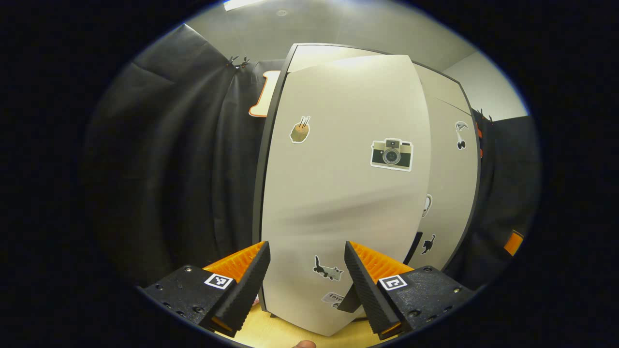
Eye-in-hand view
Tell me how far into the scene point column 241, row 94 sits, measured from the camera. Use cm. It's 74.5 centimeters away.
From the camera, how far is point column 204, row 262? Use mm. About 526 millimeters from the camera.
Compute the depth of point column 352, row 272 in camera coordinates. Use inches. Maybe 4.0 inches.
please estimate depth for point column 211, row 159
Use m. Somewhere near 0.681 meters.
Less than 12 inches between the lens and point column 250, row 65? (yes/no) no
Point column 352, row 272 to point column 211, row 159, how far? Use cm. It comes to 81.7 centimeters.
